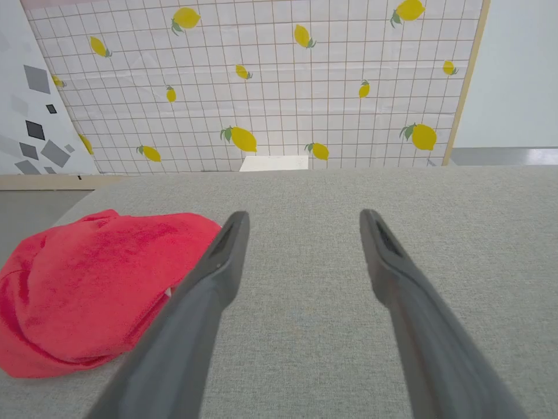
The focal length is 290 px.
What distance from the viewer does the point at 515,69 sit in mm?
876

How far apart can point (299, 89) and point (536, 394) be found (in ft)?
2.669

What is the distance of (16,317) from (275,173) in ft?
1.083

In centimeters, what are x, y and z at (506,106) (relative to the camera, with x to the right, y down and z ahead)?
(82.2, -37.2, 95.1)

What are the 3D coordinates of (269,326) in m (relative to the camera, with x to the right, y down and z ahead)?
(-0.008, 0.094, 0.232)

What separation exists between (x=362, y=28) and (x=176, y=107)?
58.9cm

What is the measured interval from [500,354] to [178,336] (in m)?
0.239

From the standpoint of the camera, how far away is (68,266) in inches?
8.64

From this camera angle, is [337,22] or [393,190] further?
[337,22]

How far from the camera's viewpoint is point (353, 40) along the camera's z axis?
73.2 centimetres

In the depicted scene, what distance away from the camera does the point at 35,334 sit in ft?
0.674

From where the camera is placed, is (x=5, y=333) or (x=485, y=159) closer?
(x=5, y=333)

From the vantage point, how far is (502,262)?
258mm

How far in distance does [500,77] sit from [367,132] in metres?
0.521

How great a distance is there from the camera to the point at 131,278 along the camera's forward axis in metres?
0.224

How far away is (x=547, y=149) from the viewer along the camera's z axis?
103.3 cm

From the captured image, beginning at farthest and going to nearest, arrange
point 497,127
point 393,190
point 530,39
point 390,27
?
1. point 497,127
2. point 530,39
3. point 390,27
4. point 393,190

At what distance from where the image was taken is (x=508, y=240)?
0.278 metres

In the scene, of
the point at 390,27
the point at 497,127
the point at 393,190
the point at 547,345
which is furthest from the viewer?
the point at 497,127

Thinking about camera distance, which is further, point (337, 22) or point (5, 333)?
point (337, 22)

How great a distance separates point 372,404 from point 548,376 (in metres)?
0.125

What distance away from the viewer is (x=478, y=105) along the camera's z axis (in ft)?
3.143

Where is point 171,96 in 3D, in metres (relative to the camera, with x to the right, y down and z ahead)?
(-0.330, -0.347, 0.871)
